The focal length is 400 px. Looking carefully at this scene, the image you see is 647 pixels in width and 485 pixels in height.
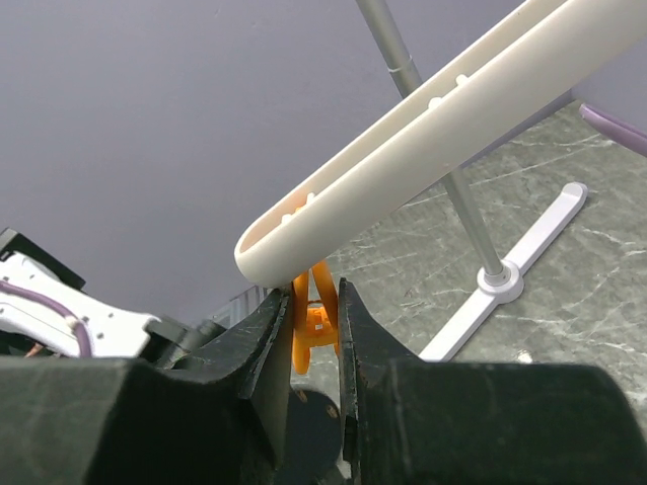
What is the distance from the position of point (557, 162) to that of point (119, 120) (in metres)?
0.709

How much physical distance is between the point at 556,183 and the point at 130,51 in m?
0.674

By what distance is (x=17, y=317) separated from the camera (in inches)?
12.91

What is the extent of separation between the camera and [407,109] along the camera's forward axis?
0.113m

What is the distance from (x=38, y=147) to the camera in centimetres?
62.7

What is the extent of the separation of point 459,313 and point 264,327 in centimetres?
50.2

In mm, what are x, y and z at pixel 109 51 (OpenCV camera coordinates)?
(-306, -273, 566)

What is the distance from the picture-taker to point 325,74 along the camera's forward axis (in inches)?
24.89

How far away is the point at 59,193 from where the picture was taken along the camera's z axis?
677 mm

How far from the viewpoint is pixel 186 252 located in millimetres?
792

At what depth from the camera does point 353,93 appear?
25.92 inches

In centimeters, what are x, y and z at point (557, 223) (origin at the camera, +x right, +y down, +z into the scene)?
(33.3, -2.7, 55.7)

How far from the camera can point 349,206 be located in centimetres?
10.9

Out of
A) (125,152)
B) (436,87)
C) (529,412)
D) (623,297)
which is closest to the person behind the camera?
(529,412)

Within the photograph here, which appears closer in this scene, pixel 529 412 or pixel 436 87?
pixel 529 412

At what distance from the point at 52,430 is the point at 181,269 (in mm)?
830

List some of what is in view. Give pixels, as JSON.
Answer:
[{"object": "orange clip", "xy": [313, 328]}]

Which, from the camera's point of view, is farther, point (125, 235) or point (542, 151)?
point (125, 235)
